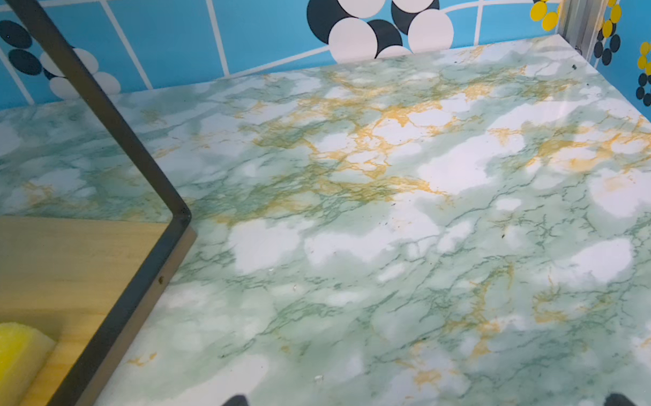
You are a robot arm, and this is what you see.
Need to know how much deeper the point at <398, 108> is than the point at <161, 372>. Around 11.4 cm
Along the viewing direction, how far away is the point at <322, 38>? Around 42.8 cm
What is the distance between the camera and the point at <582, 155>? Around 23.2 cm
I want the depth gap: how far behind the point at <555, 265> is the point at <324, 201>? Around 8.0 cm
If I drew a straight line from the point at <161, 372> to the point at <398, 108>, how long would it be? Around 24.5 cm
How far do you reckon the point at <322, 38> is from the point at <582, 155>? Around 30.8 cm
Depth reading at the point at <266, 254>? Around 24.2 cm
